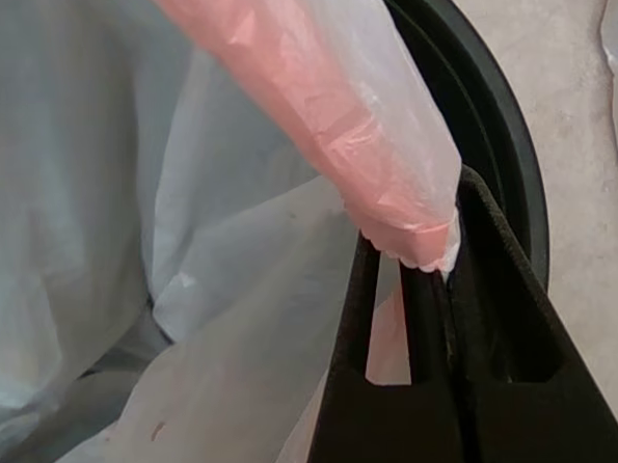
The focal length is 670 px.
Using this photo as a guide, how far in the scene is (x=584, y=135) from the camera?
499 mm

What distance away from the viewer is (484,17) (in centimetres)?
49.2

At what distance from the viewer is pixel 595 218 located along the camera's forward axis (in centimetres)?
50.4

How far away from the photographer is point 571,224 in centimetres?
50.3

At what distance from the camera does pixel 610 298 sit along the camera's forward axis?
509mm
